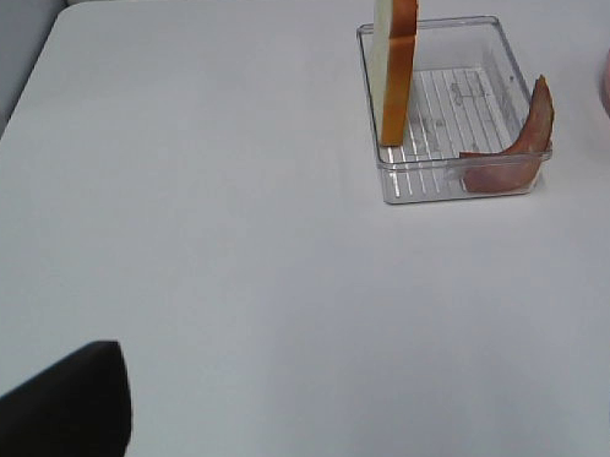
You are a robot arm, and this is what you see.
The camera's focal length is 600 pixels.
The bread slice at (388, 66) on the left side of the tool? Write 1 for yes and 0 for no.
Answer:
0
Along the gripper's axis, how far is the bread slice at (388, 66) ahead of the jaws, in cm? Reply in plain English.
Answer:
To be level with the bread slice at (388, 66), the gripper must still advance 37.7 cm.
